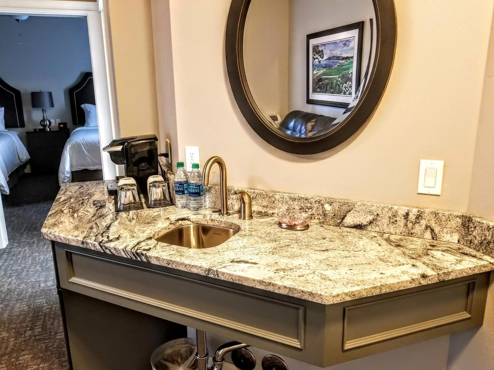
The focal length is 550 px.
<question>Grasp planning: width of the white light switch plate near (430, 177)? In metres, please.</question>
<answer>0.08 m</answer>
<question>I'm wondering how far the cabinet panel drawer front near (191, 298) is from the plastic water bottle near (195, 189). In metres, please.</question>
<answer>0.55 m</answer>
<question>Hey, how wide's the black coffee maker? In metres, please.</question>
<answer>0.24 m</answer>
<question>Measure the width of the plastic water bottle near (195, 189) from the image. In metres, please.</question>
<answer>0.06 m</answer>
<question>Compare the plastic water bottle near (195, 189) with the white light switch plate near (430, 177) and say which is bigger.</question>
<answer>the plastic water bottle</answer>
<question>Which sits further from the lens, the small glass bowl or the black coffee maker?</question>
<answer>the black coffee maker</answer>
